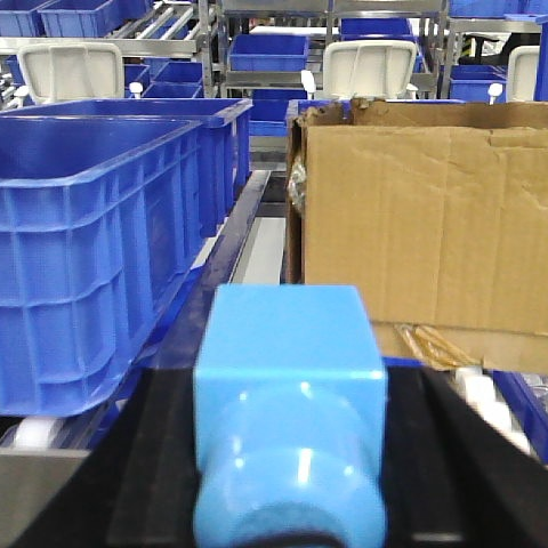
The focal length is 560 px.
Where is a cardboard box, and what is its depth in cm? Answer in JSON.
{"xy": [484, 223], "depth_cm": 43.1}
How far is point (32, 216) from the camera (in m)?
0.34
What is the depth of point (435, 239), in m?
0.44
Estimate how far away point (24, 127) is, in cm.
71.8
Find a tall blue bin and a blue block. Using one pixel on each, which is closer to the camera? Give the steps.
Tall blue bin: pixel (50, 227), depth ≈ 34.6 cm
Blue block: pixel (291, 376), depth ≈ 9.2 cm
Compare the depths: 9.2 < 34.6
Closer to the camera: blue block
